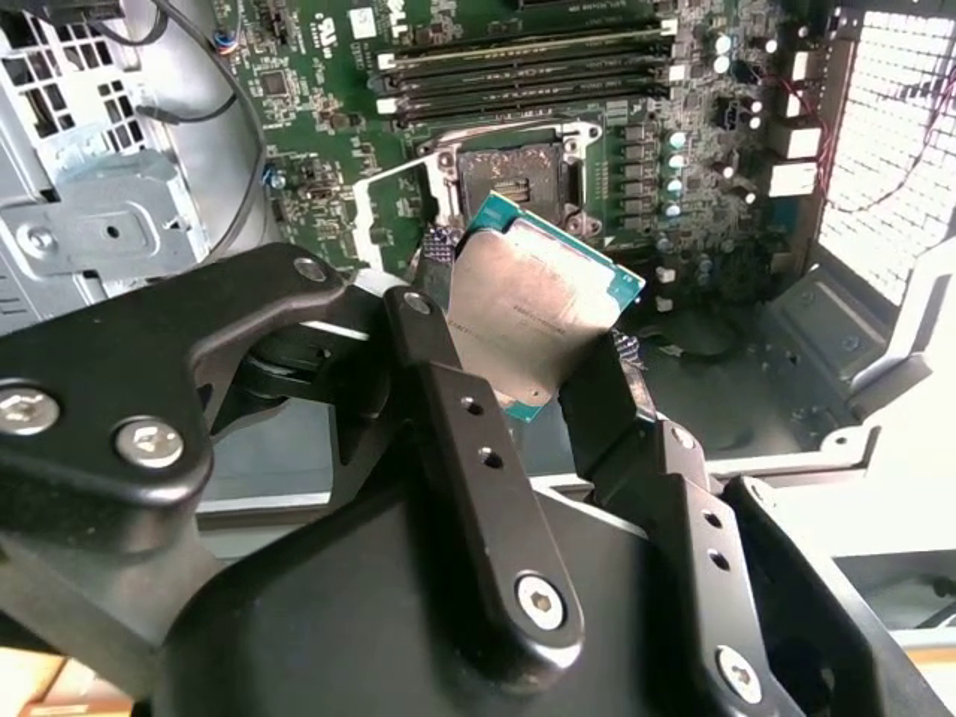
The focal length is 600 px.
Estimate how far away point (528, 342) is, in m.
0.14
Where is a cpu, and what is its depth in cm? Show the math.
Pixel: (532, 305)
Edge pixels: (452, 271), (581, 348)
Apparent size = √((581 − 452)² + (348 − 271)²) = 150 px
Actual size ≈ 3.7 cm
Distance from the camera = focal length × actual size ÷ apparent size = 600 × 3.7 ÷ 150 = 14.8 cm
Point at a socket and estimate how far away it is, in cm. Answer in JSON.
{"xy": [516, 171], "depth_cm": 33.6}
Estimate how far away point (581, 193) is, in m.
0.34
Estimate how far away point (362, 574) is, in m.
0.07
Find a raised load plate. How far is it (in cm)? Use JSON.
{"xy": [401, 187], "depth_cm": 34.5}
